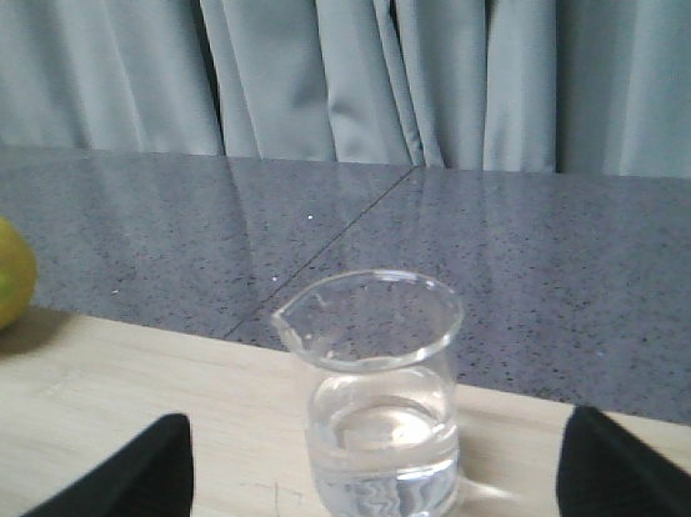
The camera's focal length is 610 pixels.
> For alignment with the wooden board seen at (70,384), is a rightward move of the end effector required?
no
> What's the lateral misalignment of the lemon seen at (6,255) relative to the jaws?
left by 15.9 cm
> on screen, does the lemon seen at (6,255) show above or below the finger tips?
above
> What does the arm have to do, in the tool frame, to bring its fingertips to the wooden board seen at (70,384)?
left by 12.4 cm, down by 5.2 cm, forward by 12.0 cm
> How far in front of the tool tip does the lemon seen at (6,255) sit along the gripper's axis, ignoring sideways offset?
15.4 cm
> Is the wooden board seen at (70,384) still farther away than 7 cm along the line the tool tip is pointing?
yes
